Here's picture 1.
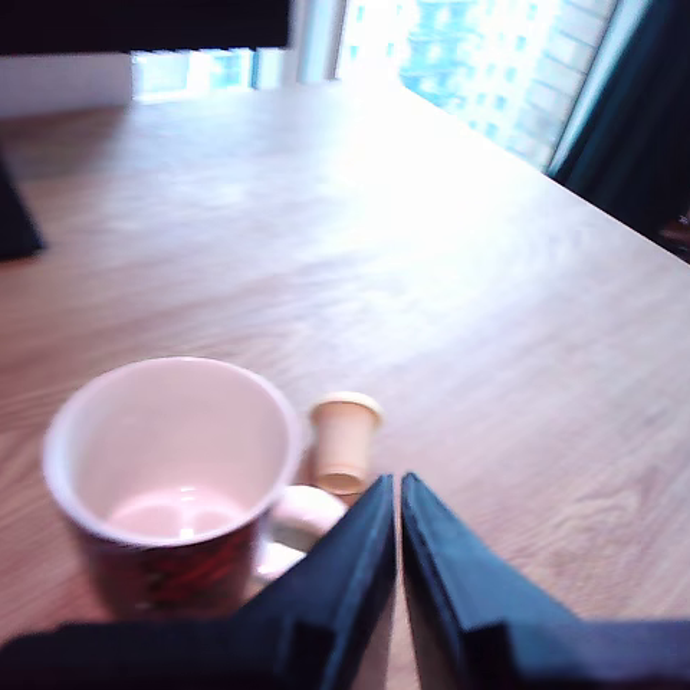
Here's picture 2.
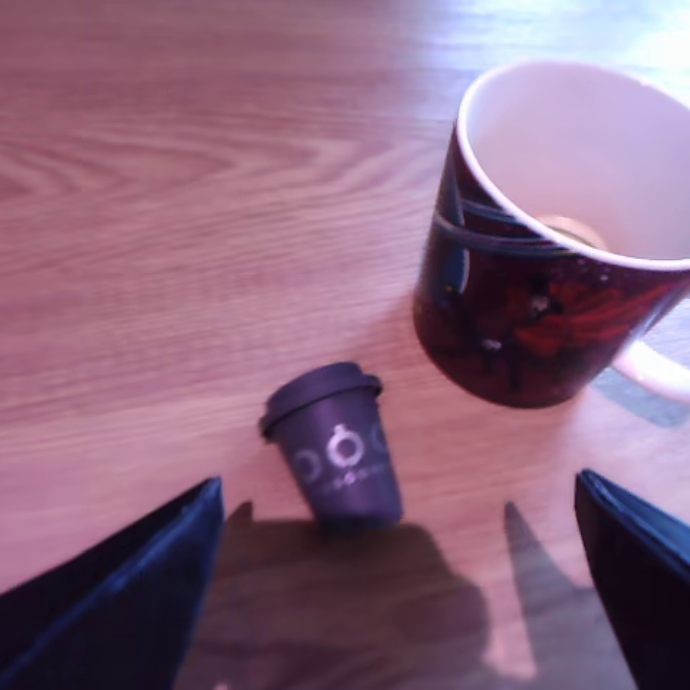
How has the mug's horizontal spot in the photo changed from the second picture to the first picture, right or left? left
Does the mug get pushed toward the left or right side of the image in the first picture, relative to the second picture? left
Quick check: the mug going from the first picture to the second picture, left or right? right
